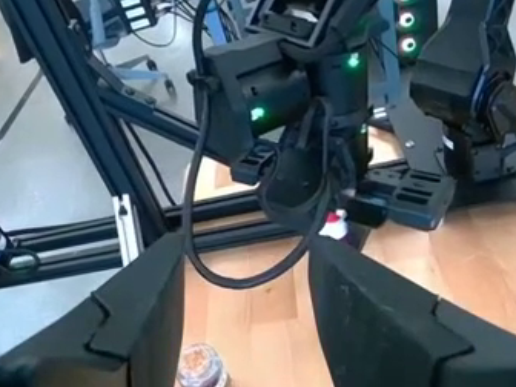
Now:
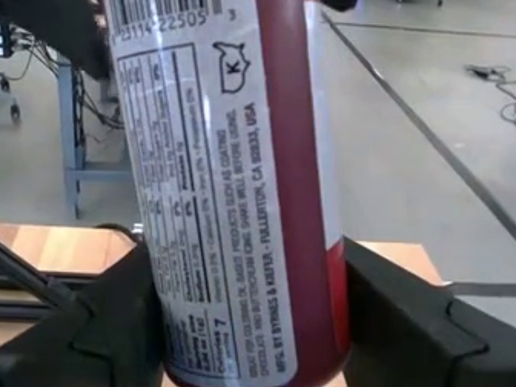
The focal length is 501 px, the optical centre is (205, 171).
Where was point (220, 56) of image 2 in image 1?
moved
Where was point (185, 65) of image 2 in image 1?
moved
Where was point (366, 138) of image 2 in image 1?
out of view
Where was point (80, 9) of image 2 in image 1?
moved
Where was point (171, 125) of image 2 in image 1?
moved
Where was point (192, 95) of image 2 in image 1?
moved
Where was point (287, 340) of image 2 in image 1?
moved
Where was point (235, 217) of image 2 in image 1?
moved
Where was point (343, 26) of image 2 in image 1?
out of view
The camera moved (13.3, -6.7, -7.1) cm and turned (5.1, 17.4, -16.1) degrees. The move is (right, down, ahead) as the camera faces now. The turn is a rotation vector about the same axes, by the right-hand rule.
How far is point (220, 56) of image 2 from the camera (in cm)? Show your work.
Match in image 1: it moved, so can't triangulate
Depth ≈ 7.0 cm
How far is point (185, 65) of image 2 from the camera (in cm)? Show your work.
Match in image 1: it moved, so can't triangulate
Depth ≈ 7.1 cm
